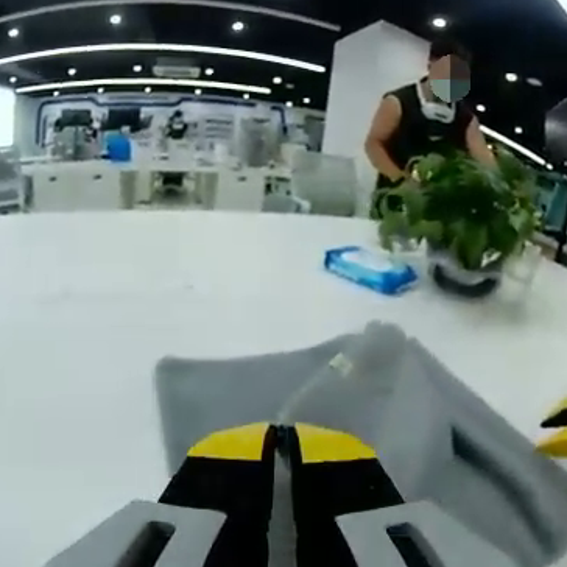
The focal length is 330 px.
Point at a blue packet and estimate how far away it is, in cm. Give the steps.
Position in the image: (360, 265)
Edges: (328, 252), (410, 285)
Size in the image = √((410 - 328)² + (285 - 252)²) = 88 px
Actual size ≈ 17.8 cm
Depth = focal length · actual size / size in the image = 330 · 17.8 / 88 = 66.8 cm
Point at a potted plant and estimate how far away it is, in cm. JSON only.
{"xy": [474, 212], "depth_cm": 52.9}
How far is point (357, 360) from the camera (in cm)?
35.8
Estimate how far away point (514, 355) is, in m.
0.41
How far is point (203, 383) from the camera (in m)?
0.30
